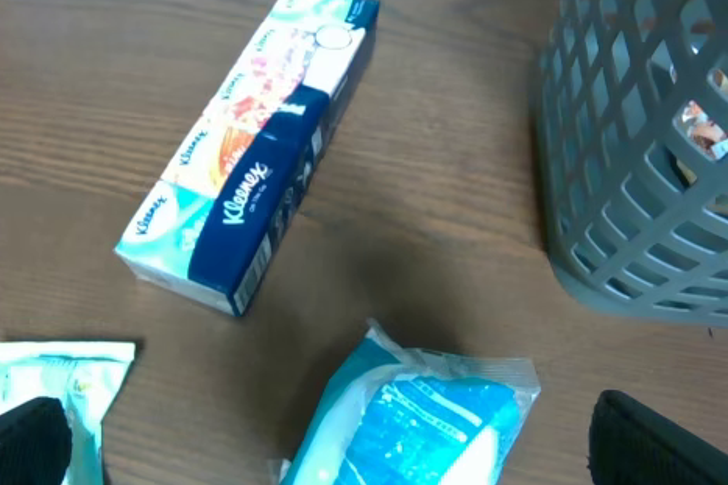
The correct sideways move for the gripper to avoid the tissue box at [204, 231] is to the right.
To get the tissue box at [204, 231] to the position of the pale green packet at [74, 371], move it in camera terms 7.0 centimeters to the left, 7.8 centimeters down and 1.4 centimeters back.
